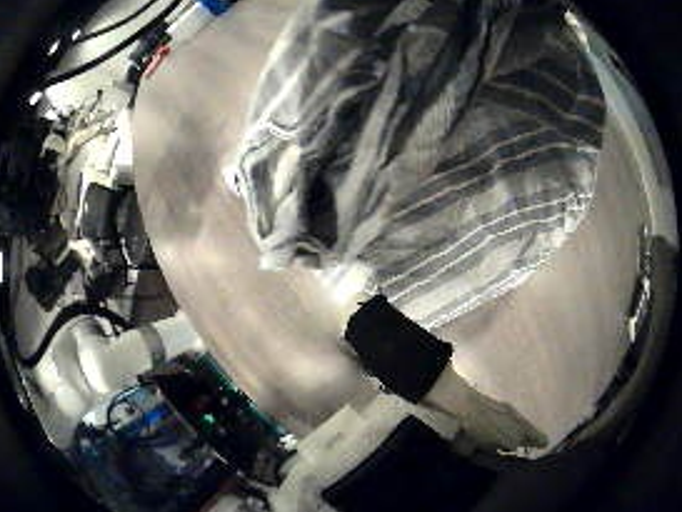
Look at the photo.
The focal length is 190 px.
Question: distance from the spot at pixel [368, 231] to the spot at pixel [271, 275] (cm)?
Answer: It comes to 15.8 cm.

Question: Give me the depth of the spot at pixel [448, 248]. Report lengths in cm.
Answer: Looks like 14.4 cm.

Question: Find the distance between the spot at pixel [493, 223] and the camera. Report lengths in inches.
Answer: About 5.4 in from the camera.

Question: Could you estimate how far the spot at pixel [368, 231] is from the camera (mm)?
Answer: Estimated at 152 mm.

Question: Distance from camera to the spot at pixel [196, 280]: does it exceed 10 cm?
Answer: Yes

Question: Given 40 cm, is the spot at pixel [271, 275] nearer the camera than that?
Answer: Yes

